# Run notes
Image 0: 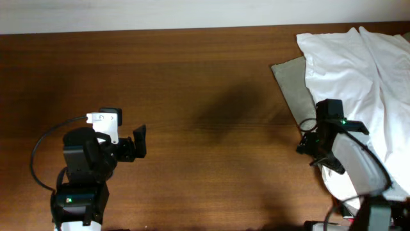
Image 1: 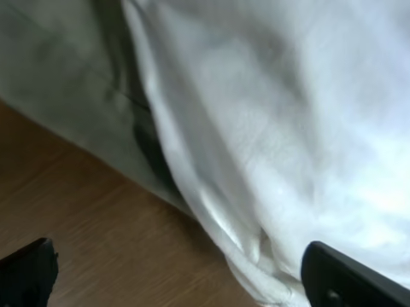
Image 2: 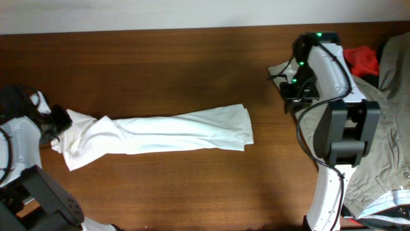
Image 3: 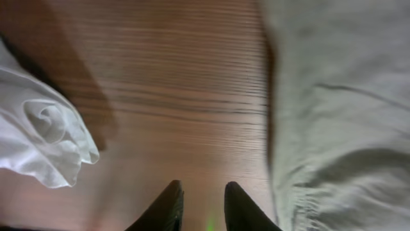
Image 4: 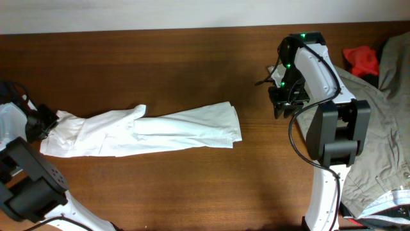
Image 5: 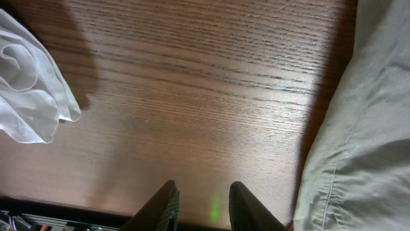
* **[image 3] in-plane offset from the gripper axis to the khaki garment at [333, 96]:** 8.2 centimeters right; 2.8 centimeters up
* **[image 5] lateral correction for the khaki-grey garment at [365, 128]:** Right
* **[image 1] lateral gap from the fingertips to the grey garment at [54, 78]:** 5.4 centimeters left
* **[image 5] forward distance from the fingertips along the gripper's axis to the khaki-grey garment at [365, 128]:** 6.4 centimeters
